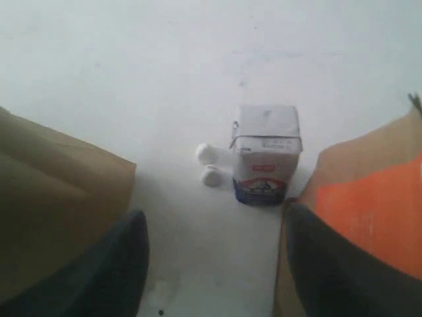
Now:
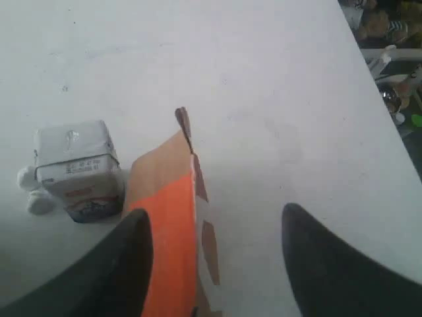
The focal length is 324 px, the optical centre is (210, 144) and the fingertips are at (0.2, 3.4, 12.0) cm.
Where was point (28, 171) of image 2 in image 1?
[206, 146]
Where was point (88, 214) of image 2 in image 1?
[256, 195]
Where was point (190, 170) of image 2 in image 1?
[416, 157]
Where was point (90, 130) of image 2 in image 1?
[284, 113]
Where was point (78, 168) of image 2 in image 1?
[272, 144]
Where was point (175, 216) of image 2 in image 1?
[389, 201]
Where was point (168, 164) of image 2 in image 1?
[375, 153]
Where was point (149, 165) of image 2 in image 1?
[344, 154]
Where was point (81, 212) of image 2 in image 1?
[252, 191]
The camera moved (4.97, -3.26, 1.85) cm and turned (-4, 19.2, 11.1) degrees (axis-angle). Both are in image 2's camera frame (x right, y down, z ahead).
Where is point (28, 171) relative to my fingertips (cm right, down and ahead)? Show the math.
Match in image 1: (206, 146)
Lens distortion: small
With the camera's turn undone = (206, 146) rotated by (4, -19.2, -11.1) degrees = (91, 135)
Shift in x = 91 - 28 = 63 px
Pixels from centre = 91 - 210 = -119 px
Depth = (focal length * move right - pixels from centre * move ahead) / shift = (324 * 4.97 - (-119) * 1.85) / 63 = (1610.28 - (-220.15)) / 63 = 1830.43 / 63 = 29.1 cm
Right of the camera ≈ -16.2 cm
Down from the camera ≈ 2.4 cm
From the fingertips = (right, down, depth) - fingertips = (-16.2, 2.4, 29.1) - (0.2, 3.4, 12.0) = (-16.4, -1.0, 17.1) cm
Between the fingers? no
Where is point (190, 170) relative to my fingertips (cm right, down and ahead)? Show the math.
Match in image 1: (416, 157)
Lens distortion: small
With the camera's turn undone = (416, 157) rotated by (4, -19.2, -11.1) degrees = (284, 109)
Shift in x = 284 - 190 = 94 px
Pixels from centre = 284 - 210 = 74 px
Depth = (focal length * move right - pixels from centre * move ahead) / shift = (324 * 4.97 - 74 * 1.85) / 94 = (1610.28 - 136.9) / 94 = 1473.38 / 94 = 15.7 cm
Right of the camera = (x - centre x) * depth / focal length = (190 - 210) * 15.7 / 324 = -1.0 cm
Down from the camera = (y - centre y) * depth / focal length = (170 - 144) * 15.7 / 324 = 1.3 cm
From the fingertips = (right, down, depth) - fingertips = (-1.0, 1.3, 15.7) - (0.2, 3.4, 12.0) = (-1.2, -2.1, 3.7) cm
Between the fingers? no
